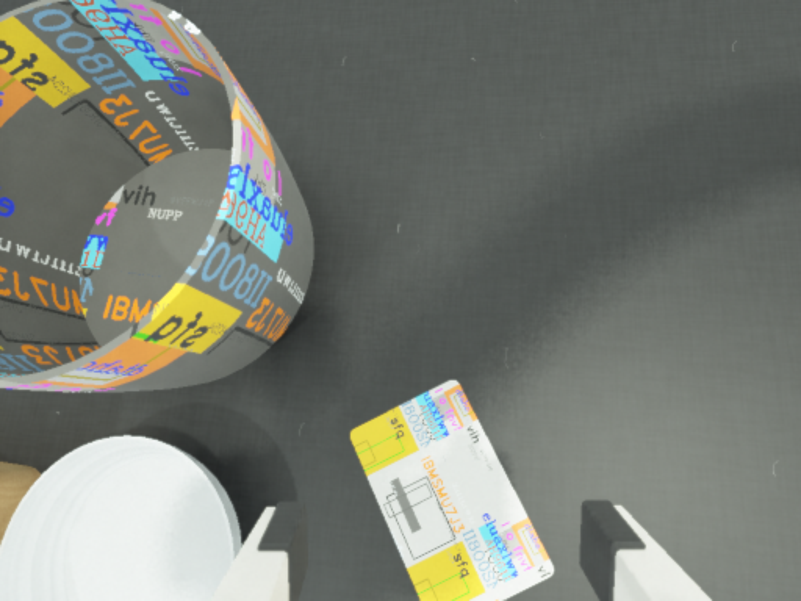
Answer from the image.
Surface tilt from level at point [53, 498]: 70 deg
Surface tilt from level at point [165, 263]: 0 deg
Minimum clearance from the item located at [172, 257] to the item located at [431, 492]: 2.2 inches
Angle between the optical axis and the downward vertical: 16 deg
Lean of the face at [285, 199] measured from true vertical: 3 deg
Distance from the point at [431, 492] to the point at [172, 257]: 6.7 inches
